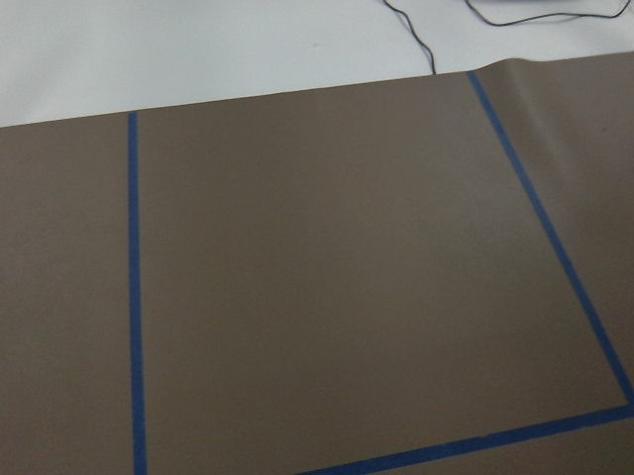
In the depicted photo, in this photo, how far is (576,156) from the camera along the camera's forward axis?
0.46 meters

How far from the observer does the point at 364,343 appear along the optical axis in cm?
38.7

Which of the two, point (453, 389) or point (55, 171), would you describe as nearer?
point (453, 389)

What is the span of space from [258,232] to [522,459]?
11.28 inches

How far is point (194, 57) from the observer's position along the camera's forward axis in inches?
25.95

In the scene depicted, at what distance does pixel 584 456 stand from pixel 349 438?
7.07 inches

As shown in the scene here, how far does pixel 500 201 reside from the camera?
44.2 cm

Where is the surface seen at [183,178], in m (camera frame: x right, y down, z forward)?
(-0.133, -0.061, 0.458)

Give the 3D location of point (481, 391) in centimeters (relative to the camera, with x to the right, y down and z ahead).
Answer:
(13.2, 12.2, 37.0)

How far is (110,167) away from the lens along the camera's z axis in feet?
1.52

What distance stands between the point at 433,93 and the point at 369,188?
0.14 metres

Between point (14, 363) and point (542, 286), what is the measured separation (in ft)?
1.50

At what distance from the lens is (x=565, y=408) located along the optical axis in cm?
36.4

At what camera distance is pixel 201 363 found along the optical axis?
382 millimetres

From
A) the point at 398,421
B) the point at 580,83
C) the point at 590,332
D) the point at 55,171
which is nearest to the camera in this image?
the point at 398,421

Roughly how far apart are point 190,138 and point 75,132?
0.12 metres

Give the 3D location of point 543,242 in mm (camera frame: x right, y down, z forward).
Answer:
(207, 3, 423)

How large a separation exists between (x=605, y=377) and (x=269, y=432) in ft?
0.90

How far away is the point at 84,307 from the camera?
0.40 meters

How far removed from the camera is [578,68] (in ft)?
1.67

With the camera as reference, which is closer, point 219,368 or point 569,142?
point 219,368

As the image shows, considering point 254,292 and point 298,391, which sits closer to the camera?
point 298,391

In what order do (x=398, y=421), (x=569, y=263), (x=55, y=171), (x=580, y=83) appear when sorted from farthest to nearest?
(x=580, y=83) > (x=55, y=171) > (x=569, y=263) > (x=398, y=421)
